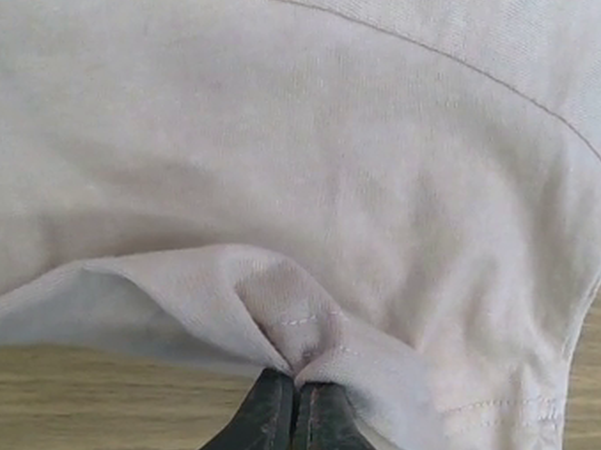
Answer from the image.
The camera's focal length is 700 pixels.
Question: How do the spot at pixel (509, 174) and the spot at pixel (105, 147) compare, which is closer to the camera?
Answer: the spot at pixel (105, 147)

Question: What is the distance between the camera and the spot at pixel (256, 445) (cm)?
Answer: roughly 9.7 centimetres

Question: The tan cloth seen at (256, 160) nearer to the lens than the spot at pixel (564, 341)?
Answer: yes

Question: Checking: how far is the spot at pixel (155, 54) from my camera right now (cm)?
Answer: roughly 16.0 centimetres

